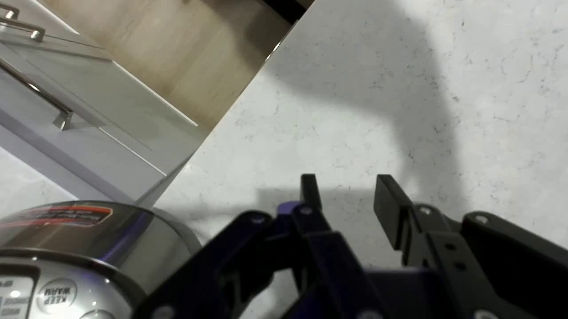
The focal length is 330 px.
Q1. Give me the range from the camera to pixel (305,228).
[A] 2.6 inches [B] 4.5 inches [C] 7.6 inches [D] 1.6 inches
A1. B

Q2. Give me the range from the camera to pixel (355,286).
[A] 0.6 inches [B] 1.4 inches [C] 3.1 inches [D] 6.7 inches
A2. C

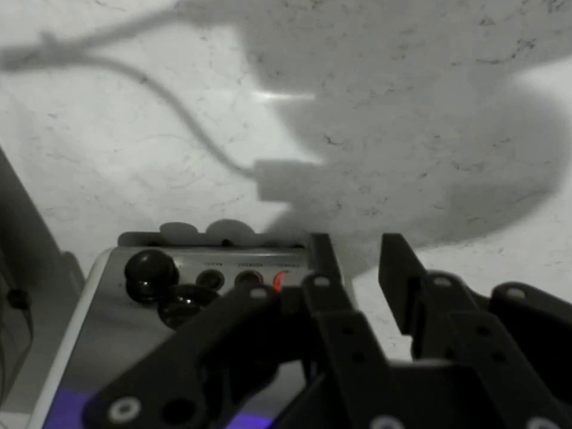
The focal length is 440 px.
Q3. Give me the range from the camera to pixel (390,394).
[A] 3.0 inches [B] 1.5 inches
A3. A

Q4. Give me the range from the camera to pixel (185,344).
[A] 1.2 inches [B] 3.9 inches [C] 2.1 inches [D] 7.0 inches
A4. B

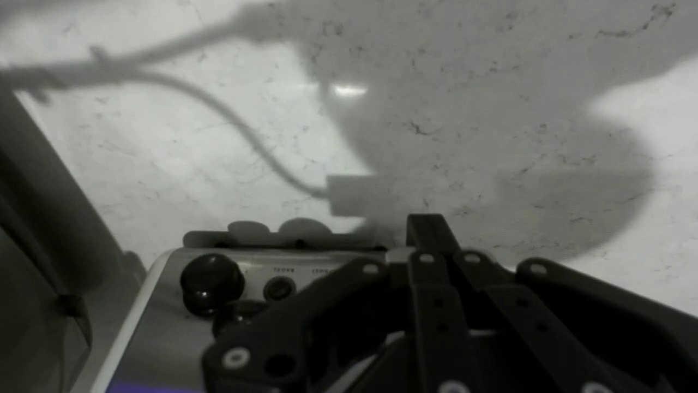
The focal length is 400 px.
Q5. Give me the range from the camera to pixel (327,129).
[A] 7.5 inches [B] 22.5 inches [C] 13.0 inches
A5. A

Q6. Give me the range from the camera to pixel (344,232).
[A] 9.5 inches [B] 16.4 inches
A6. A

